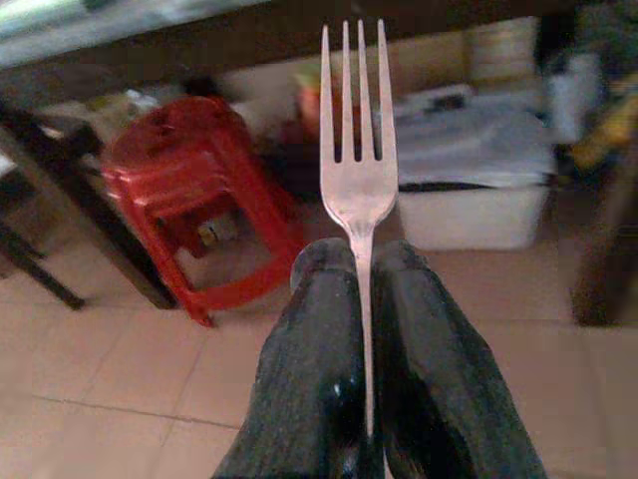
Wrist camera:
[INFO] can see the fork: YES
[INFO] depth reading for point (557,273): 0.89 m
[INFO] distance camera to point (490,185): 0.83 m
